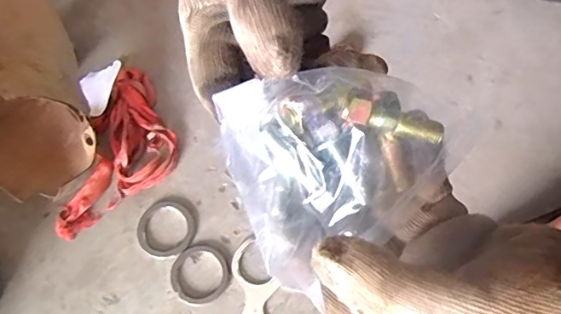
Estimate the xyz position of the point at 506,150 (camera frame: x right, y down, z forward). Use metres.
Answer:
(0.229, -0.007, 0.495)

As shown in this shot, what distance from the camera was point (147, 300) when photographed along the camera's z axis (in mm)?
474

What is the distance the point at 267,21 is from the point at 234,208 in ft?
0.989

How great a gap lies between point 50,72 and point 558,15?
21.91 inches

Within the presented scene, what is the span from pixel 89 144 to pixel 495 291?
409 millimetres

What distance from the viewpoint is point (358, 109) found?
0.218 meters

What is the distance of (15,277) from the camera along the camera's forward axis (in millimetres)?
490

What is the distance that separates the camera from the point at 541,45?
54.9 cm

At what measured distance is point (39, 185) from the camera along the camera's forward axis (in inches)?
18.50

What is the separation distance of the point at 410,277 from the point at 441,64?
1.352ft

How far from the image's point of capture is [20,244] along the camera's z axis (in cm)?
50.1

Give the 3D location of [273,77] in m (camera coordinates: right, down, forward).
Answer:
(-0.003, -0.036, 0.224)

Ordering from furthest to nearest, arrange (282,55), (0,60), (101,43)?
(101,43)
(0,60)
(282,55)

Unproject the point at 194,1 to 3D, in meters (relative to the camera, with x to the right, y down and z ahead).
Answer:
(-0.044, -0.081, 0.257)

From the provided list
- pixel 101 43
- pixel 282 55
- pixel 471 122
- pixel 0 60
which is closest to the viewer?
pixel 282 55

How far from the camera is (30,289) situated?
0.485 metres

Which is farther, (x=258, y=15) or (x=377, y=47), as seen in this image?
(x=377, y=47)

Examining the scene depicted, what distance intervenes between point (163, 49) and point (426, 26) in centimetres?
30.0

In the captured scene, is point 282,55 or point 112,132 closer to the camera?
point 282,55

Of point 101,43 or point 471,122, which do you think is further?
point 101,43

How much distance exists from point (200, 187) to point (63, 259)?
0.149m

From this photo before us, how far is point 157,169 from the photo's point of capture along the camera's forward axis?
1.641ft

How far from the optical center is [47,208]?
1.643 feet
